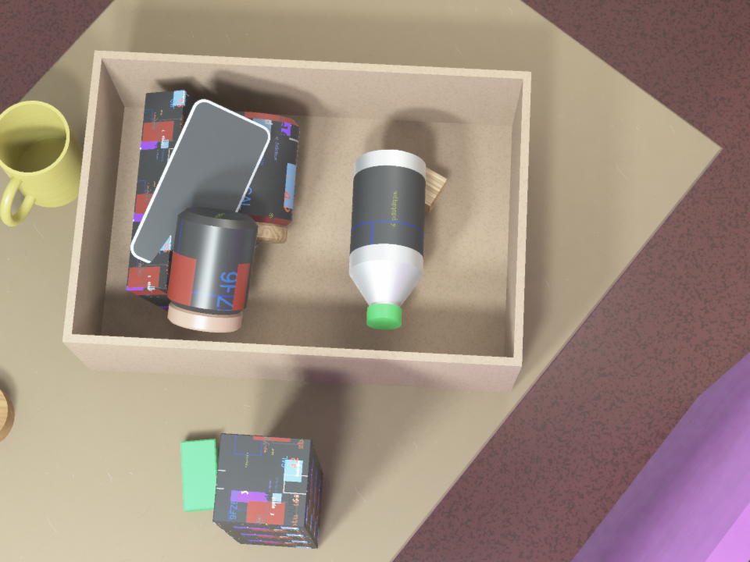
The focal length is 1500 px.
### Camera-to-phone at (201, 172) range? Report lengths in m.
1.28 meters

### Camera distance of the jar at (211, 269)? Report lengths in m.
1.22 meters

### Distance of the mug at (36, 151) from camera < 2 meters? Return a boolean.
true

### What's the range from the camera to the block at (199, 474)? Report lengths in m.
1.31 meters

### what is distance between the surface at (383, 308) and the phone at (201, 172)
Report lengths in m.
0.19 meters

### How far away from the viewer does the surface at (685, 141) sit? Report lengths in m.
1.40 meters

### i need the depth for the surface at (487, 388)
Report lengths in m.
1.33 meters

